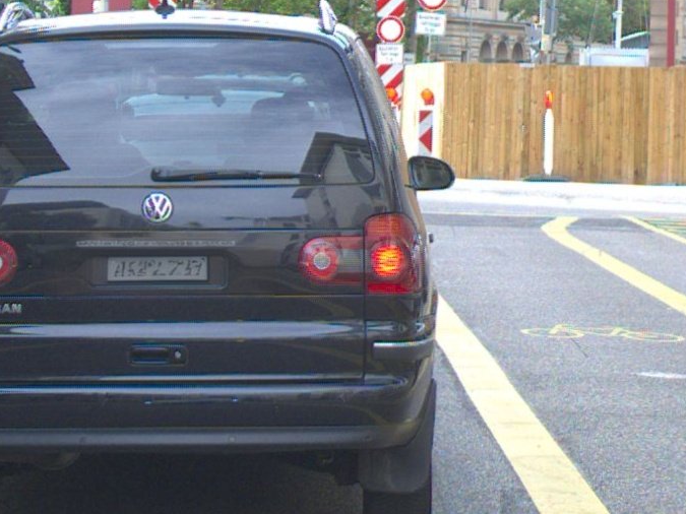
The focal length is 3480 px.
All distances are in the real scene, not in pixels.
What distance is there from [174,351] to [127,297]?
22 centimetres

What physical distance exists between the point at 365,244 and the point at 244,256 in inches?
14.7

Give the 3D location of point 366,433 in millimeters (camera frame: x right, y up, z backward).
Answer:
(71, -528, -10546)

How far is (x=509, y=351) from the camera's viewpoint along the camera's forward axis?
19.1m

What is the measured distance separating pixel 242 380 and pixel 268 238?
441 millimetres

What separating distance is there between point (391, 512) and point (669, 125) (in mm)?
48092

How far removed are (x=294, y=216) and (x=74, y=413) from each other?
35.1 inches

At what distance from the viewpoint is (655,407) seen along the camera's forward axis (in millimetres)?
16426

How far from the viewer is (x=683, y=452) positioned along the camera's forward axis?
1455 centimetres

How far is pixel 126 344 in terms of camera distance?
10.6m

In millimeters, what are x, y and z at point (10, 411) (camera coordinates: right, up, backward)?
(-1011, -466, -10601)

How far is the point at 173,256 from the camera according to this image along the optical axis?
10.6 m

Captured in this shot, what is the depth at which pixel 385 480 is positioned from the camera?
11.1 metres

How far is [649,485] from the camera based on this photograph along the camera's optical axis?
13313mm

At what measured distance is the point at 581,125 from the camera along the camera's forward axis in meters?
59.1

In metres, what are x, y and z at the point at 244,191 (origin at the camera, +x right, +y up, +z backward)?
(-0.30, 0.20, -10.60)

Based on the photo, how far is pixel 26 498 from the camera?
1166cm
